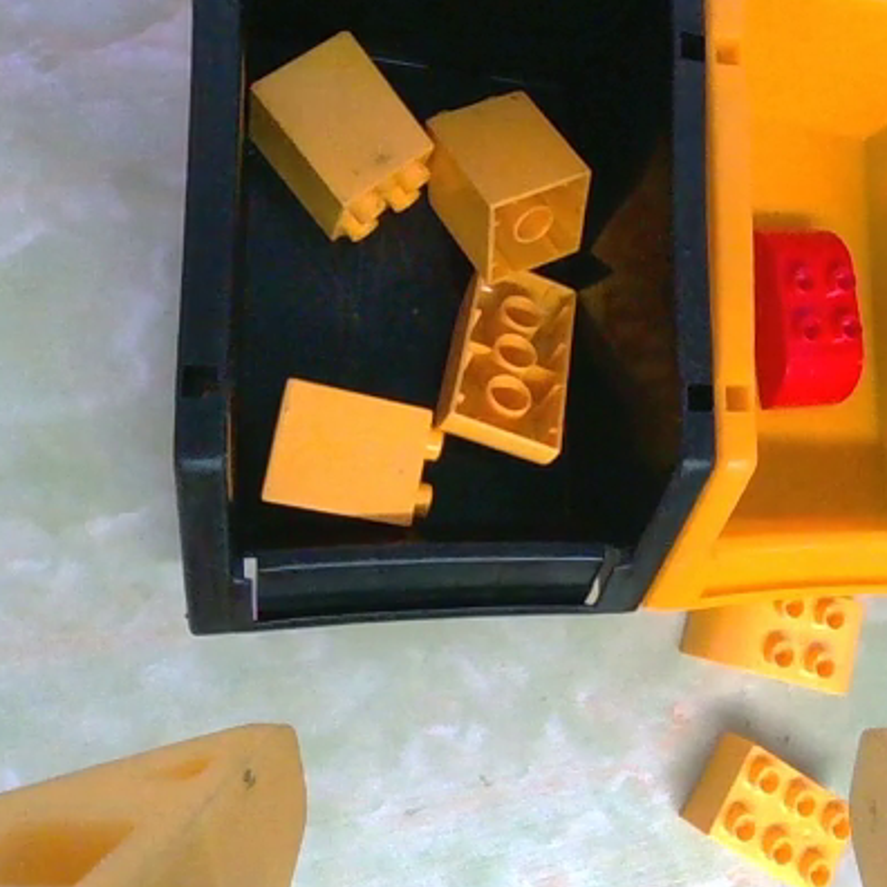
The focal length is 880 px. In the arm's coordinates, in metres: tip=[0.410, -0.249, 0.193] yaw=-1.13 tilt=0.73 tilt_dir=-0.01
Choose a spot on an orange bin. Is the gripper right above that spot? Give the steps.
Orange bin: at (883, 106)
Spot straight below the gripper: (376, 621)
Offset right in the image ≈ 0.165 m
Offset up in the image ≈ 0.174 m
Image right, in the arm's axes = (cos(yaw), sin(yaw)) = (cos(-1.13), sin(-1.13)) = (0.427, -0.904)
Image up, in the arm's axes = (-sin(yaw), cos(yaw)) = (0.904, 0.427)
Move = offset right * image right + offset up * image up = 0.165 * (0.427, -0.904) + 0.174 * (0.904, 0.427) = (0.228, -0.075) m
Goal = tip + move = (0.410, -0.249) + (0.228, -0.075) = (0.638, -0.324) m
Distance to move = sqrt(0.228^2 + (-0.075)^2) = 0.240 m
Lined up (within 0.02 m)? 0.240 >= 0.02, so no
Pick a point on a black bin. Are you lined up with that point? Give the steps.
Black bin: at (558, 3)
Spot straight below the gripper: (376, 621)
Offset right in the image ≈ 0.039 m
Offset up in the image ≈ 0.169 m
Image right, in the arm's axes = (cos(yaw), sin(yaw)) = (cos(-1.13), sin(-1.13)) = (0.427, -0.904)
Image up, in the arm's axes = (-sin(yaw), cos(yaw)) = (0.904, 0.427)
Move = offset right * image right + offset up * image up = 0.039 * (0.427, -0.904) + 0.169 * (0.904, 0.427) = (0.169, 0.037) m
Goal = tip + move = (0.410, -0.249) + (0.169, 0.037) = (0.579, -0.212) m
Distance to move = sqrt(0.169^2 + 0.037^2) = 0.173 m
Lined up (within 0.02 m)? 0.173 >= 0.02, so no
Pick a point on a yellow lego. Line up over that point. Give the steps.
Yellow lego: at (330, 126)
Spot straight below the gripper: (376, 621)
Offset right in the image ≈ -0.019 m
Offset up in the image ≈ 0.129 m
Image right, in the arm's axes = (cos(yaw), sin(yaw)) = (cos(-1.13), sin(-1.13)) = (0.427, -0.904)
Image up, in the arm's axes = (-sin(yaw), cos(yaw)) = (0.904, 0.427)
Move = offset right * image right + offset up * image up = -0.019 * (0.427, -0.904) + 0.129 * (0.904, 0.427) = (0.109, 0.072) m
Goal = tip + move = (0.410, -0.249) + (0.109, 0.072) = (0.519, -0.177) m
Distance to move = sqrt(0.109^2 + 0.072^2) = 0.131 m
Already lined up (within 0.02 m)? 0.131 >= 0.02, so no
